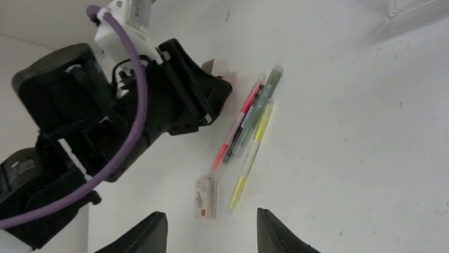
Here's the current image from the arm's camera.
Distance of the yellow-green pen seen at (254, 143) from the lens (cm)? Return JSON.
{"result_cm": 43.7}

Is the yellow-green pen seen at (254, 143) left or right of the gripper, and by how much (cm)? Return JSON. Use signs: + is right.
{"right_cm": 4.4}

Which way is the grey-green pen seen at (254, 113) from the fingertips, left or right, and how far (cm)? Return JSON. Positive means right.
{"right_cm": 4.4}

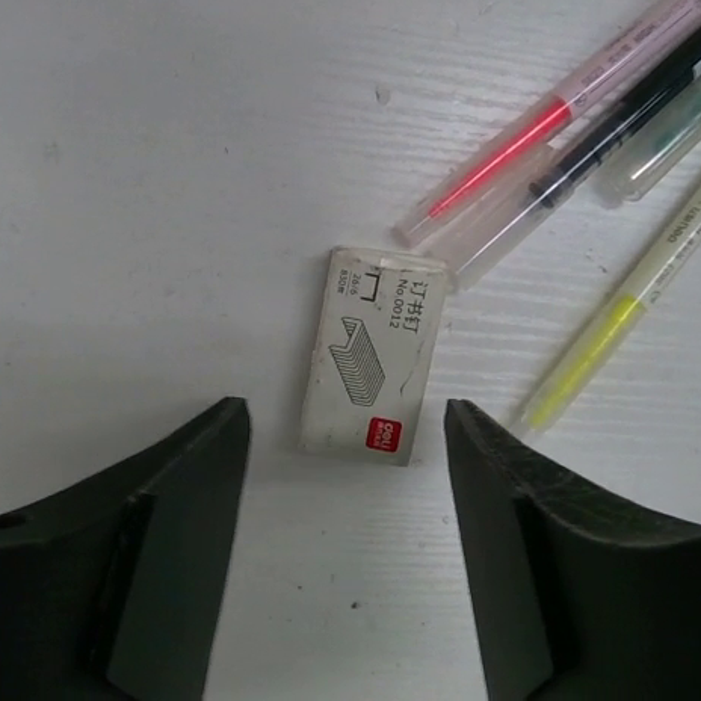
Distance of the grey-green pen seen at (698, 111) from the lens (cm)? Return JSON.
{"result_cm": 15.8}

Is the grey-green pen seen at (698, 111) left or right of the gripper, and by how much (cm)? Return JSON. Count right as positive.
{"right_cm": 9.5}

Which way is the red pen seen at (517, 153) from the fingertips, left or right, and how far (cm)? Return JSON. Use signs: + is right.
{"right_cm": 4.6}

